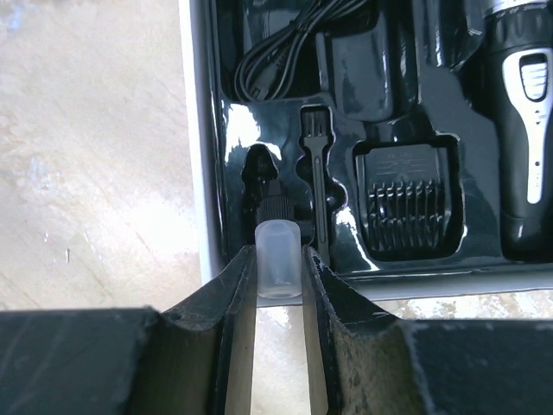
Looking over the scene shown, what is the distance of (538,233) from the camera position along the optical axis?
17.0cm

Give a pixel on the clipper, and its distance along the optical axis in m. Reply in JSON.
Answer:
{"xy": [527, 156], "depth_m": 0.168}

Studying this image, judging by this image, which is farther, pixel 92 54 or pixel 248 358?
pixel 92 54

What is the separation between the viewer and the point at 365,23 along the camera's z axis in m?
0.204

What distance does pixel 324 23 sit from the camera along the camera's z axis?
198 mm

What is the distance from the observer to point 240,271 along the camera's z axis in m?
0.110

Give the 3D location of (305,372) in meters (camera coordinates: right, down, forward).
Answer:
(0.015, 0.108, 0.230)

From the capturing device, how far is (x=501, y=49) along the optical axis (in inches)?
6.64

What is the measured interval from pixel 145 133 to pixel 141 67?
4.6cm

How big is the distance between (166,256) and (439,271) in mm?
173

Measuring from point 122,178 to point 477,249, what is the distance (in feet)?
0.738

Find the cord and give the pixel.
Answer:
[285,40]

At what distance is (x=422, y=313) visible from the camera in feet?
0.728

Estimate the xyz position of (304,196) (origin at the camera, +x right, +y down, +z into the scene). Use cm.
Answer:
(1.1, -0.8, 17.4)

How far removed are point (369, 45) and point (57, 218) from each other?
9.55 inches

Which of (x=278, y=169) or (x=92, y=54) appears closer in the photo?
(x=278, y=169)

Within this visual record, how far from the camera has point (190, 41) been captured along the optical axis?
168 millimetres

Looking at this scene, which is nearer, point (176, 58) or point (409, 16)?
point (409, 16)

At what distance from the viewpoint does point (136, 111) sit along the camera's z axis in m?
0.235
